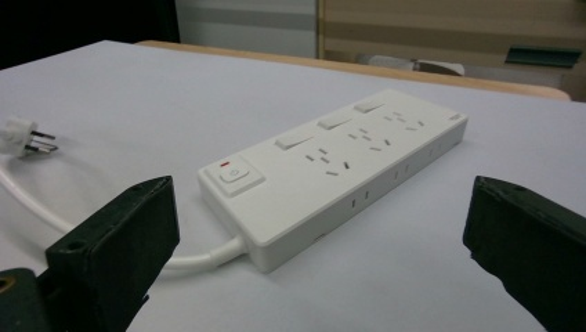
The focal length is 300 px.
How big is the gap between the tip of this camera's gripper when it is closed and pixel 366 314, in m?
0.081

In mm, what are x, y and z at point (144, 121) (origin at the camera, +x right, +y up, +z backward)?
(-161, 49, -326)

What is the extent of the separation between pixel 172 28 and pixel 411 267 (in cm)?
166.8

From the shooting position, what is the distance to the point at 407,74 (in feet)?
1.499

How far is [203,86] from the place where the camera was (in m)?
0.399

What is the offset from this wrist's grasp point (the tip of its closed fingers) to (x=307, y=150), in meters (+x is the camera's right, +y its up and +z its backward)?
(0.002, 0.018, -0.110)

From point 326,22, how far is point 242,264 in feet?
4.860

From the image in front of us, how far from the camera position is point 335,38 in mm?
1462

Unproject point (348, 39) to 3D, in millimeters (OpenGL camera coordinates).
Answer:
(271, 606, -1437)

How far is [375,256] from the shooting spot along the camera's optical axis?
17.6 cm

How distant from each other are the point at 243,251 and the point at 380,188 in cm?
10.1

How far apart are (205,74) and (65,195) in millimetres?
266

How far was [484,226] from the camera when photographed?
83 mm

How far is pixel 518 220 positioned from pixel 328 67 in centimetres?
46.1

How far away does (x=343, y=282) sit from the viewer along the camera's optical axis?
0.535ft

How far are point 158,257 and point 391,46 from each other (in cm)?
149.4

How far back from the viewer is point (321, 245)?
0.184 meters

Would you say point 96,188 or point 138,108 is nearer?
point 96,188

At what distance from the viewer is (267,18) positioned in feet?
5.005

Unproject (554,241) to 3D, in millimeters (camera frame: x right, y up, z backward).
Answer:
(56, -16, -64)

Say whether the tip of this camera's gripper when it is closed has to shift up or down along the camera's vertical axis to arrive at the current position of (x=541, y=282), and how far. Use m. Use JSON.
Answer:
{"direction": "down", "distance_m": 0.020}

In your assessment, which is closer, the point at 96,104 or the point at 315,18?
the point at 96,104

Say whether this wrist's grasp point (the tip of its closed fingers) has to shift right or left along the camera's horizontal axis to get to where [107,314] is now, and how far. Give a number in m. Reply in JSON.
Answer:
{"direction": "left", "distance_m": 0.046}

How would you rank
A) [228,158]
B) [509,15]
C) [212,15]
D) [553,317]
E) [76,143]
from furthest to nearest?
1. [212,15]
2. [509,15]
3. [76,143]
4. [228,158]
5. [553,317]

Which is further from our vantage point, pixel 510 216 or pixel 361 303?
pixel 361 303

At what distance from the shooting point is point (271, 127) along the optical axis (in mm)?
300

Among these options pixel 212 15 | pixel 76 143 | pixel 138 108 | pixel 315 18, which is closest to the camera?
pixel 76 143
